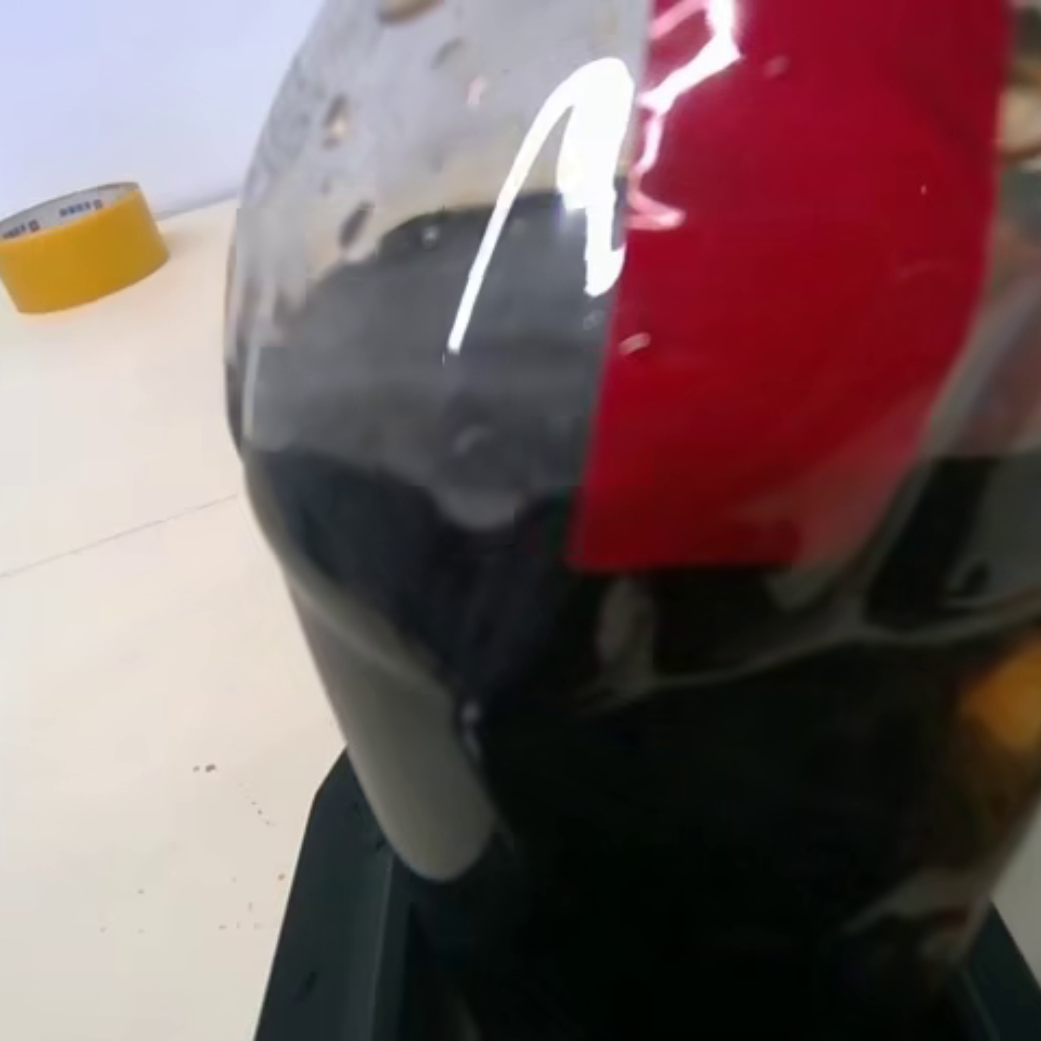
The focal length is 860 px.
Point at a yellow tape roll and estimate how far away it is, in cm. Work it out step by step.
Position in the image: (87, 243)
Edges: (0, 278), (151, 218)
Apparent span = √((151 − 0)² + (278 − 218)²) = 162 px
Physical span ≈ 8.0 cm
Distance = focal length × physical span / apparent span = 860 × 8.0 / 162 = 42.5 cm
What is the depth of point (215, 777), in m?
0.167
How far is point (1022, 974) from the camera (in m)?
0.062
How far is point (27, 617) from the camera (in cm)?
22.1
